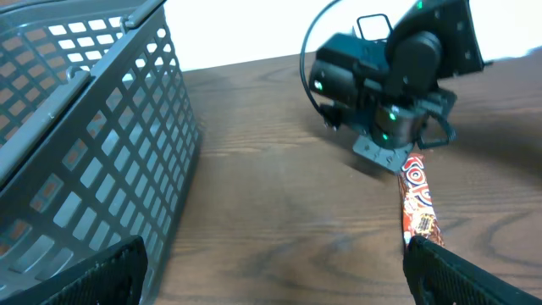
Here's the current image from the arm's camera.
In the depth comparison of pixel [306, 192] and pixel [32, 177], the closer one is pixel [32, 177].
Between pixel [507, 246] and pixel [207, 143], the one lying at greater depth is pixel [207, 143].
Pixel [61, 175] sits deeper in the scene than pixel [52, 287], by 13.5 cm.
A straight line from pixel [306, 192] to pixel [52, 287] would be 39.4 cm long.
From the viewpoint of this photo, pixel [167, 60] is 37.8 cm away.
